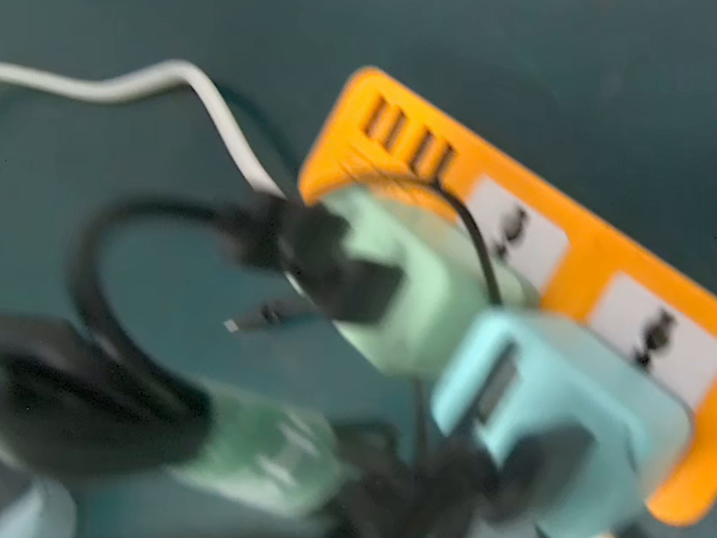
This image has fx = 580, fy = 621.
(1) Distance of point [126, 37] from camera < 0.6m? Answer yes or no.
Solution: yes
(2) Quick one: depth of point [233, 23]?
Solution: 0.312m
